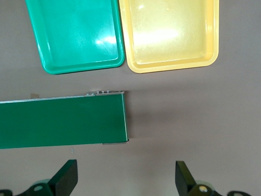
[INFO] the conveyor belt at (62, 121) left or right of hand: left
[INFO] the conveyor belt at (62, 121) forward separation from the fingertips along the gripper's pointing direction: 33.6cm
